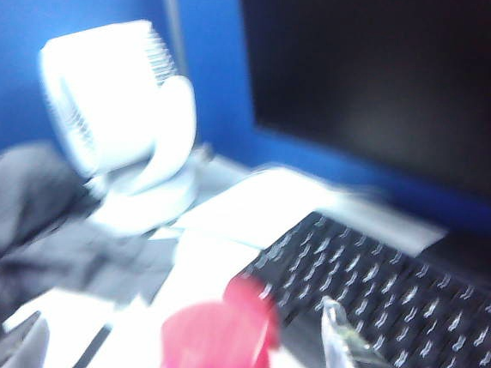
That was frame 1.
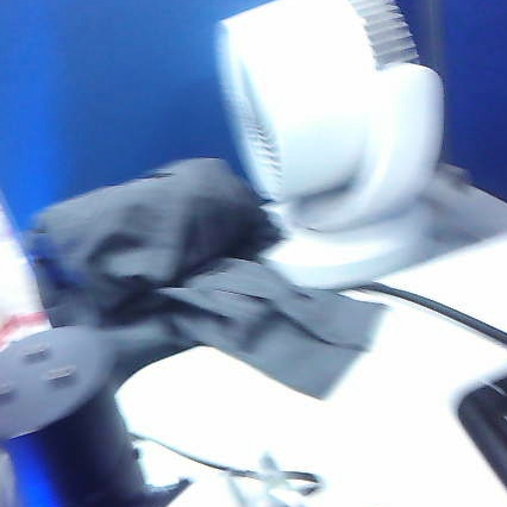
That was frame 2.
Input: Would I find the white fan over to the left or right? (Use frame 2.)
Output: right
